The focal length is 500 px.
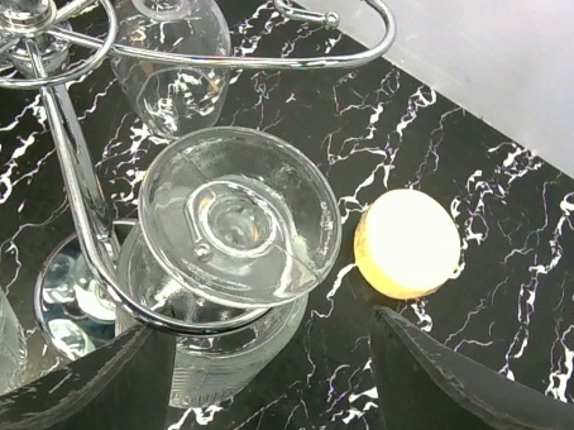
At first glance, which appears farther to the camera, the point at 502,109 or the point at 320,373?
the point at 502,109

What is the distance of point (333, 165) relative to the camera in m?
0.559

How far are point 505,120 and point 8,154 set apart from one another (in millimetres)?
560

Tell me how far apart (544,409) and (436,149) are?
0.554 meters

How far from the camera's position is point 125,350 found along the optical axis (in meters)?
0.104

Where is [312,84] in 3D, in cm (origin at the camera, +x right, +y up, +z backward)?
(3.1, 15.4, -60.3)

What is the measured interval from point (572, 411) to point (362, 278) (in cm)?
43.9

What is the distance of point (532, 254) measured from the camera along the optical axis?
561 millimetres

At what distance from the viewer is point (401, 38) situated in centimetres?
61.1

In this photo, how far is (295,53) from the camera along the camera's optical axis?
618 millimetres

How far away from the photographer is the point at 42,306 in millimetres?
432

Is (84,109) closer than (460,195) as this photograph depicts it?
Yes

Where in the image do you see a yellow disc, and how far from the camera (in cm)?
(407, 244), 48.9 cm

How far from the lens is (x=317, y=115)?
1.917ft

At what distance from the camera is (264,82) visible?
1.936ft

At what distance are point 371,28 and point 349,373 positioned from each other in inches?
16.22

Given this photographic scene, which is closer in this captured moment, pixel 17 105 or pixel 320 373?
pixel 320 373

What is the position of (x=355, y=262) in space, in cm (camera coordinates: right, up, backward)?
(7.1, -5.0, -51.3)
